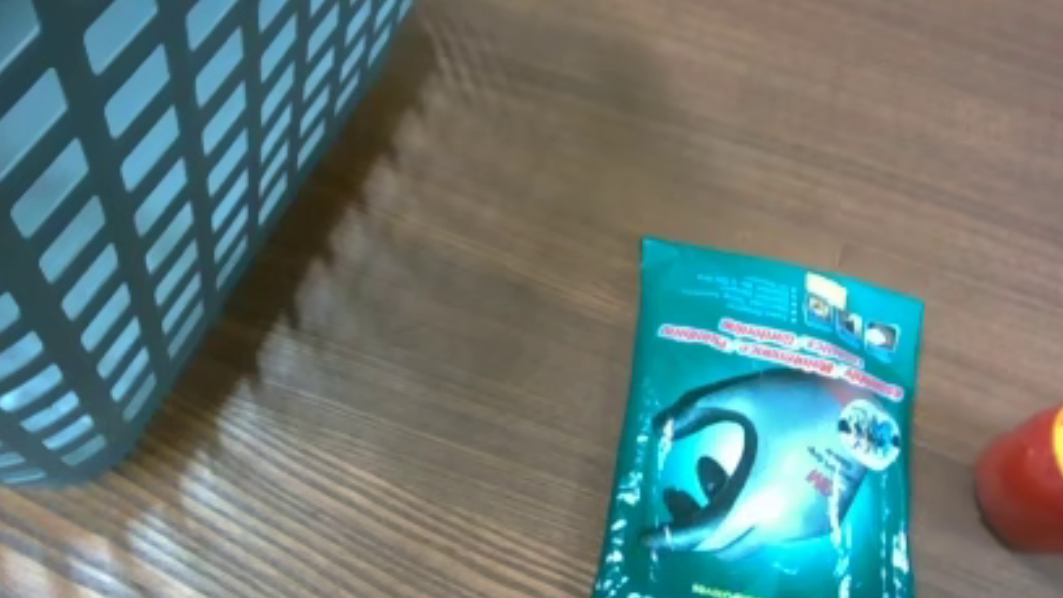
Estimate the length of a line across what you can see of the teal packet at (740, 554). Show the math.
Real size ~ 12.9 cm
Opposite edges: (608, 533), (912, 582)
Size in pixels = sqrt((912 - 608)**2 + (582 - 533)**2) = 308 px
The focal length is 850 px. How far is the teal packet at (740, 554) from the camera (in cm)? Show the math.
Distance = focal length * real size / size in pixels = 850 * 12.9 / 308 = 35.6 cm
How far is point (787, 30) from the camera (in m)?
0.52
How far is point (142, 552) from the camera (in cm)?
35.5
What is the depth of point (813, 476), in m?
0.37
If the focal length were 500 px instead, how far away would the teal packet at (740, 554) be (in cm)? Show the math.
Distance = focal length * real size / size in pixels = 500 * 12.9 / 308 = 20.9 cm
